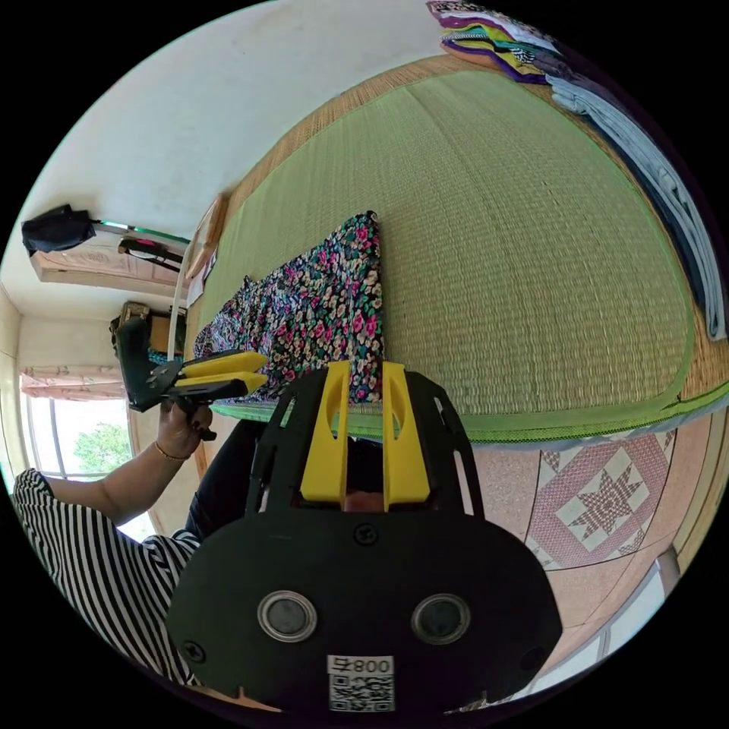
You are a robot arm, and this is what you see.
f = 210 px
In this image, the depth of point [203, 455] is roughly 71.8 inches.
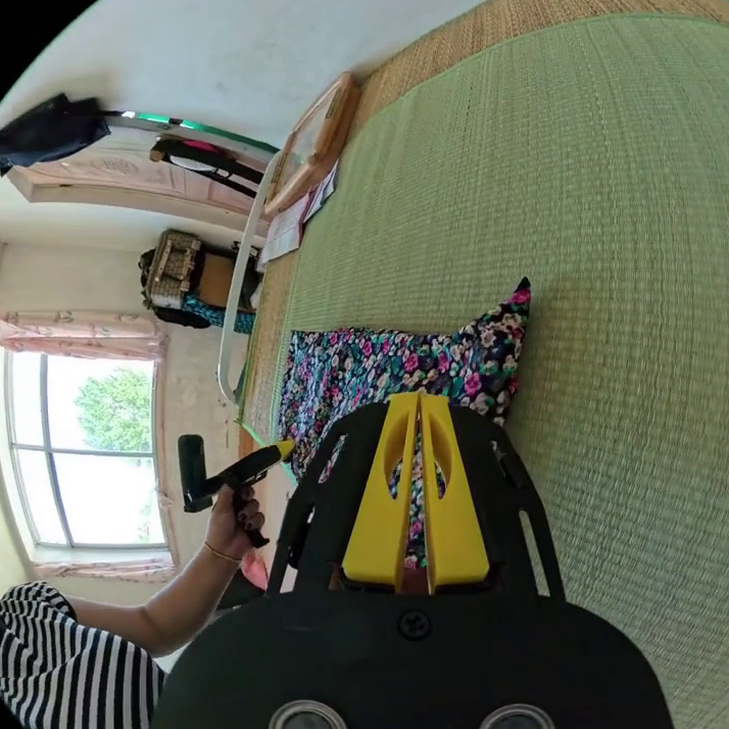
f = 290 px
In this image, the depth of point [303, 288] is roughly 18.3 inches.
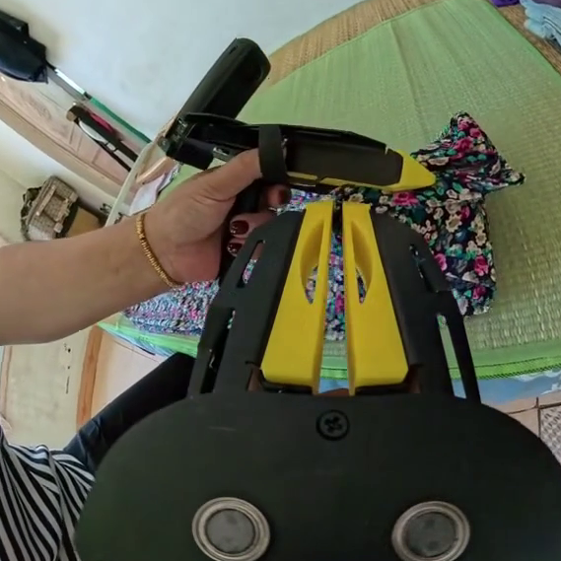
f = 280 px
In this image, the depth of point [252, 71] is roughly 6.7 inches.
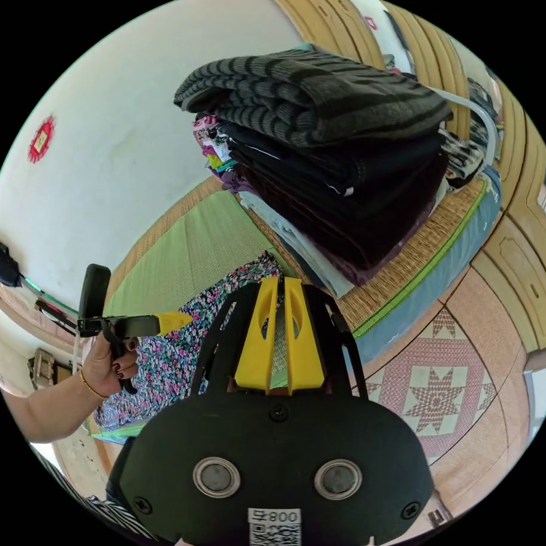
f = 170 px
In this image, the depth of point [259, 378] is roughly 2.3 inches.
